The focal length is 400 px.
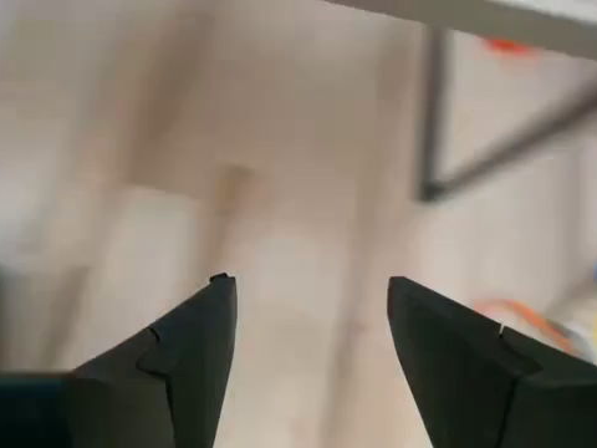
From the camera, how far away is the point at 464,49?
10.74 inches

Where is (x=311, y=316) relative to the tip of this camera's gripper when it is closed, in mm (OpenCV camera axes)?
(2, 30, 110)

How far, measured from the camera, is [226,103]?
0.788 feet

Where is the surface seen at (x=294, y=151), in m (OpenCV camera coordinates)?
(-0.003, -0.043, 0.239)

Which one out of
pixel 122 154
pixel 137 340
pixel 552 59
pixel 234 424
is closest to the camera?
pixel 137 340

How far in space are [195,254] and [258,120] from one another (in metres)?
0.088

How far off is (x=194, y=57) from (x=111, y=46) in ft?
0.165

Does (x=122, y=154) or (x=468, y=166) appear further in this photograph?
(x=468, y=166)

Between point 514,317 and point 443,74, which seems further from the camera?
point 443,74

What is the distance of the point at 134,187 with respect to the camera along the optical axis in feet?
0.726

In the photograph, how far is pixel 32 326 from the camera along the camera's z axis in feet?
0.650

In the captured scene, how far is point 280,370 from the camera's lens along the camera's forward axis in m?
0.211

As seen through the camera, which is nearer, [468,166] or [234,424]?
[234,424]

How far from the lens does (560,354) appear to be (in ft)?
0.217

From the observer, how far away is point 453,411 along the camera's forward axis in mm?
76

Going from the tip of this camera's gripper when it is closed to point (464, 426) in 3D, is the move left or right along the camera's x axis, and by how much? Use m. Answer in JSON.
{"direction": "right", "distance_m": 0.025}

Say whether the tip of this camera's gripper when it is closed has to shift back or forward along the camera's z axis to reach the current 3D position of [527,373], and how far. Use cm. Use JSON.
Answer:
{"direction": "back", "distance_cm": 5.1}

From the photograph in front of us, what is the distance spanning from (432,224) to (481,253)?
34mm

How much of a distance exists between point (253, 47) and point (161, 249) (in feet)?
0.449

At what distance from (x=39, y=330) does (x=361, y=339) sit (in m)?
0.169

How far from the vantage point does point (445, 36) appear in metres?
0.273

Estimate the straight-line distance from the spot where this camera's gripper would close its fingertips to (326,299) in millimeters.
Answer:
115

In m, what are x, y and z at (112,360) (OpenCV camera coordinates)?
(-0.030, 0.022, 0.062)

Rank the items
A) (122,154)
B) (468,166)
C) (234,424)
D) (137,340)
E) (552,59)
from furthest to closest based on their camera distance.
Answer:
(552,59), (468,166), (122,154), (234,424), (137,340)

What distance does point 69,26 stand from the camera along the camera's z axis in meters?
0.236

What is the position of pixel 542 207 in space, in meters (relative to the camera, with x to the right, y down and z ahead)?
(0.150, -0.010, 0.255)

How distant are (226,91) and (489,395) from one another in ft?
0.721
